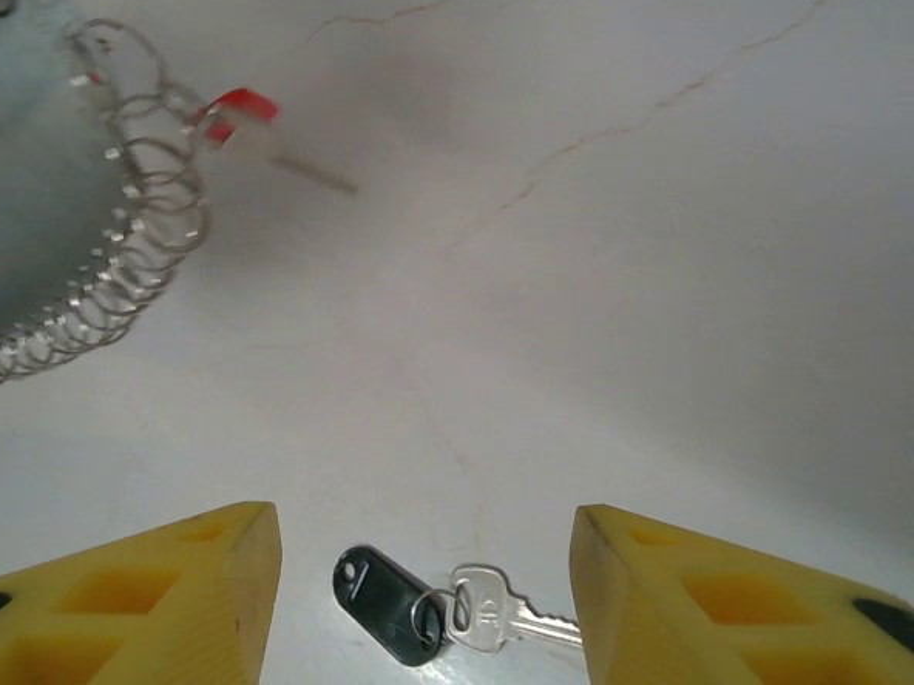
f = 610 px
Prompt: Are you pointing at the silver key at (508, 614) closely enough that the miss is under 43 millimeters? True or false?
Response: false

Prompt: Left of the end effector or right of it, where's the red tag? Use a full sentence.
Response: In the photo, the red tag is found to the left of the gripper.

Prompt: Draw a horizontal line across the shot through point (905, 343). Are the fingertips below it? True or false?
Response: True.

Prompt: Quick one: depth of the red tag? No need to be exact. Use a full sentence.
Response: From where the picture was taken, the red tag is about 325 millimeters away.

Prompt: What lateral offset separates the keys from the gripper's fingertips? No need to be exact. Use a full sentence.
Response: The TCP must translate sideways to align with the keys, by 6 millimeters to the right.

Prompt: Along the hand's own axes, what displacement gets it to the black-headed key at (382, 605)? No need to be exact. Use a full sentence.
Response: Using the gripper's own axes, the move from the fingertips to the black-headed key at (382, 605) is 14 millimeters to the left, 107 millimeters down and 69 millimeters forward.

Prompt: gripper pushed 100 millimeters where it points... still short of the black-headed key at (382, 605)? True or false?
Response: false

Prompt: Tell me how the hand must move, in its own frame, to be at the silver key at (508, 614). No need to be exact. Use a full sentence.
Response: The fingertips will meet the silver key at (508, 614) after a gripper-frame move of 26 millimeters to the right, 92 millimeters down and 55 millimeters forward.

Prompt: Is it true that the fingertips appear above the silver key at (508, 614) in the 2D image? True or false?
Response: True.

